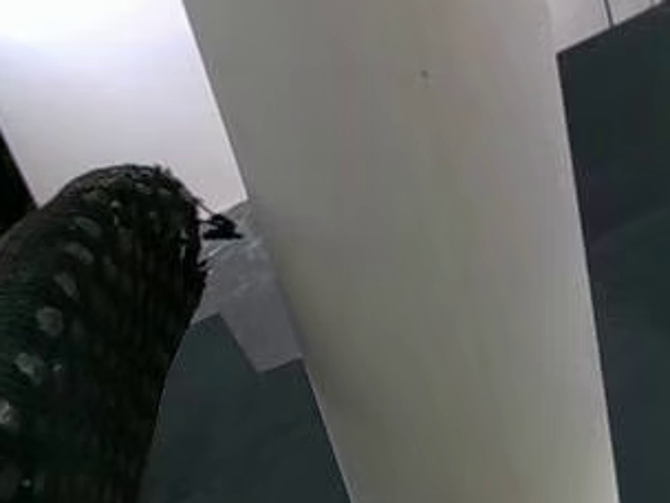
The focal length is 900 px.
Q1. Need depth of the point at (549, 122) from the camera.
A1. 9 cm

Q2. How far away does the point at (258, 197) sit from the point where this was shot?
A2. 9 cm

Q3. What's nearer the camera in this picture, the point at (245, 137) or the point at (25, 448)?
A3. the point at (25, 448)

